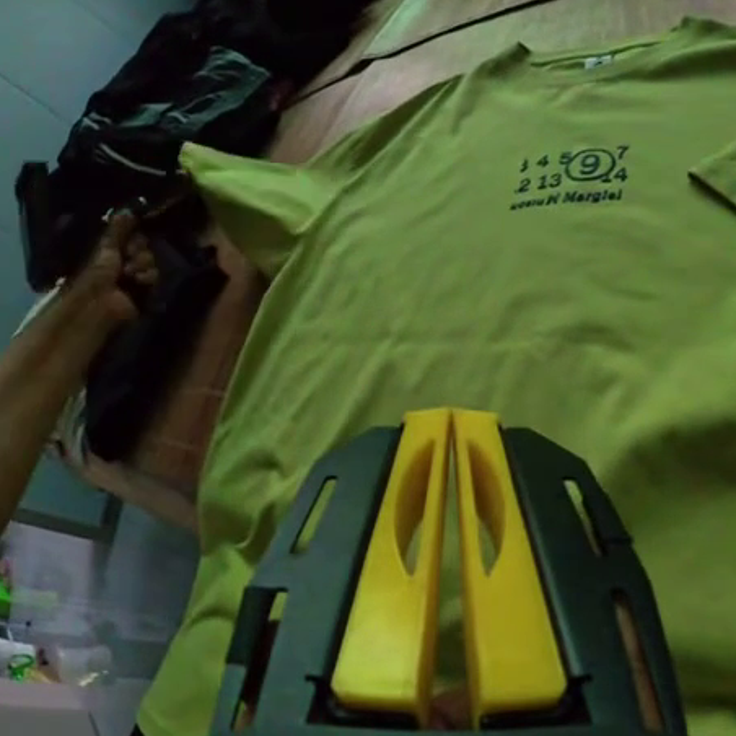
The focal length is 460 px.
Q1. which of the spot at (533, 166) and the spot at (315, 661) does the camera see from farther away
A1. The spot at (533, 166).

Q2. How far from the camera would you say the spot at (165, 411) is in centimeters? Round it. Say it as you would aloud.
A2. Fifty-nine centimetres.

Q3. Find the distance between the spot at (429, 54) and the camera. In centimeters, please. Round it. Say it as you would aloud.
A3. Sixty-one centimetres.

